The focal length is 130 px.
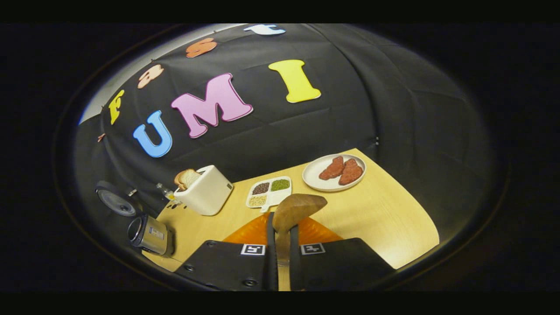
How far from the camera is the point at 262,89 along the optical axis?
1.417 feet

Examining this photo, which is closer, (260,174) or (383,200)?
(383,200)

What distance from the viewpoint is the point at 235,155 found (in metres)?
0.605

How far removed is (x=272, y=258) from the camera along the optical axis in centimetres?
6.5

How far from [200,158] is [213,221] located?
0.397m

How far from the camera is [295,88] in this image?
0.436 m

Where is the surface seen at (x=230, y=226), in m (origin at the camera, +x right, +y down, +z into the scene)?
(-0.150, 0.201, 0.339)

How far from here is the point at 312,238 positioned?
8.5 cm

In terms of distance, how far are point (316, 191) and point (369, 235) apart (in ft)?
0.692

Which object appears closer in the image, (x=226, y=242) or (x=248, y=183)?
(x=226, y=242)

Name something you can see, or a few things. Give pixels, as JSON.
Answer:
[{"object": "brown wooden spoon", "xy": [297, 210]}, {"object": "pale wooden table", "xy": [393, 218]}]

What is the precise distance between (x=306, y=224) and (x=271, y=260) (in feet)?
0.190

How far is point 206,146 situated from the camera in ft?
1.862

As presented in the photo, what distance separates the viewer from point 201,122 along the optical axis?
495 mm

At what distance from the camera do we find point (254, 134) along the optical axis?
21.63 inches

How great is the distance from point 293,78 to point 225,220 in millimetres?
647

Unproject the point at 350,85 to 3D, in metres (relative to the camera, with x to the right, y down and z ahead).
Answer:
(0.319, -0.426, 0.410)

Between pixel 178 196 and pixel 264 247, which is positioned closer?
pixel 264 247
